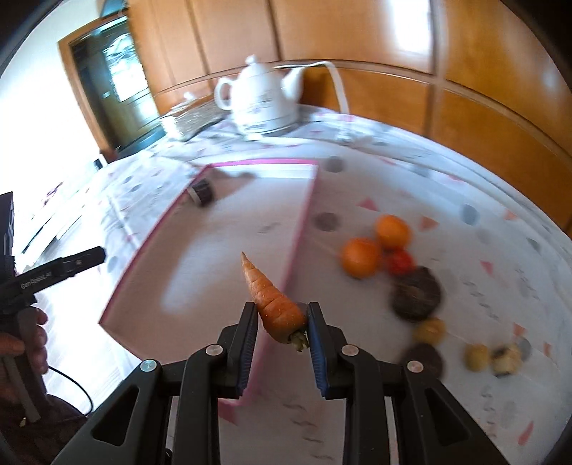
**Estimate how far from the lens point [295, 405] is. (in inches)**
5.5 in.

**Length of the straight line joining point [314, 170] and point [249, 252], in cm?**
Around 15.1 cm, point to point.

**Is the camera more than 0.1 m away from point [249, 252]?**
yes

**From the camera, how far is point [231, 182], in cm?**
Roughly 33.3 cm from the viewpoint.

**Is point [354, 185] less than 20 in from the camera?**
yes

